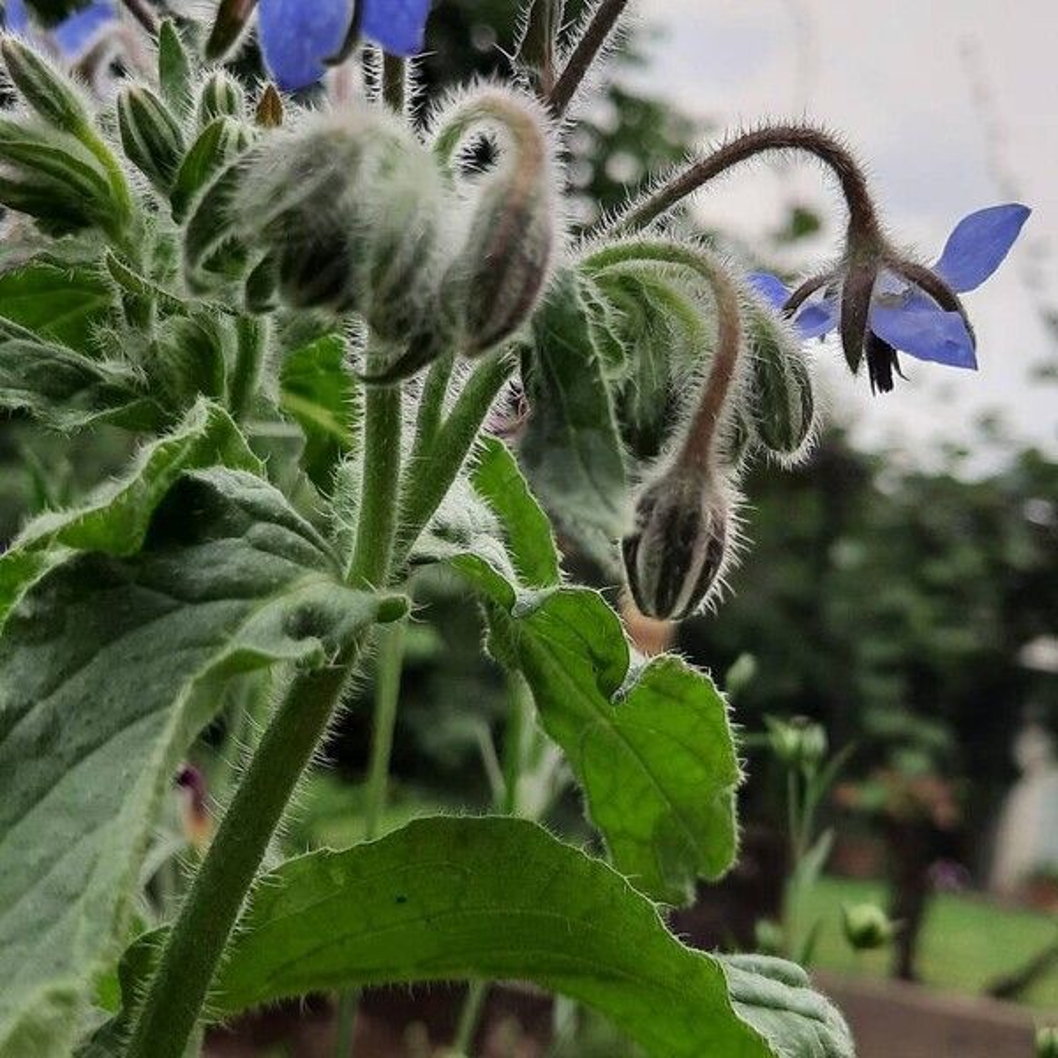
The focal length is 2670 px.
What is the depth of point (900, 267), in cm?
25.8
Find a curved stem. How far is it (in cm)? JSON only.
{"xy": [752, 150], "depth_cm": 25.4}
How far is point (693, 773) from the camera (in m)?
0.284
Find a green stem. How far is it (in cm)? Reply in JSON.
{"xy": [378, 487], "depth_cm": 24.0}
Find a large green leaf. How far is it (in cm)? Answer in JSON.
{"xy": [602, 693], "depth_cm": 26.9}
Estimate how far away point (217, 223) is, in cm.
22.6
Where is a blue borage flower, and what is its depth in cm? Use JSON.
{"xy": [908, 298], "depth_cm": 26.2}
